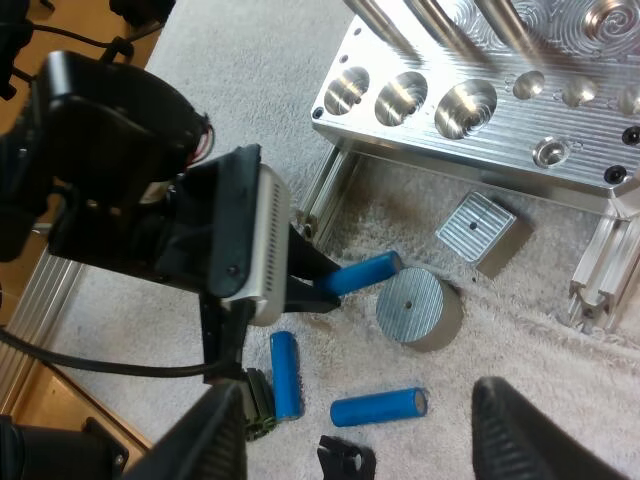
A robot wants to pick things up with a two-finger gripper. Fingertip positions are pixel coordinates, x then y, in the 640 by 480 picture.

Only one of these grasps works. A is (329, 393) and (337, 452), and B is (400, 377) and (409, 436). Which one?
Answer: B

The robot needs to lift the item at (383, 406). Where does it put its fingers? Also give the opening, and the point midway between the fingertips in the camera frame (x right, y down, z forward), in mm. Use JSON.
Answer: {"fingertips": [[378, 380], [382, 440]], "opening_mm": 39, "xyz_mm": [35, 105, 402]}

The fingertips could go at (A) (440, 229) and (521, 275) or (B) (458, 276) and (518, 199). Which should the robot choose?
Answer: A

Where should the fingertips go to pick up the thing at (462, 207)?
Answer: [[437, 222], [537, 270]]

